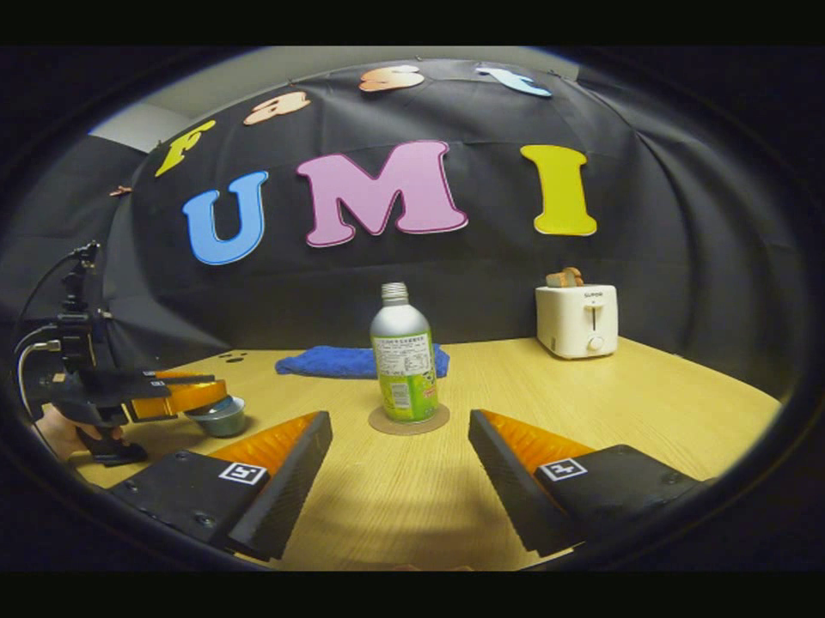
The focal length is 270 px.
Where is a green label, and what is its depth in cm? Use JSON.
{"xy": [405, 353], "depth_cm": 25.8}
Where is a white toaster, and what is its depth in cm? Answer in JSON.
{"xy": [577, 310], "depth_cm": 39.0}
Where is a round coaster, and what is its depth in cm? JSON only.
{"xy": [385, 426], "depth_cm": 28.6}
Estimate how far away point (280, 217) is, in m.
0.585
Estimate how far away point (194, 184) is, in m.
0.538
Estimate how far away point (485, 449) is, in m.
0.118
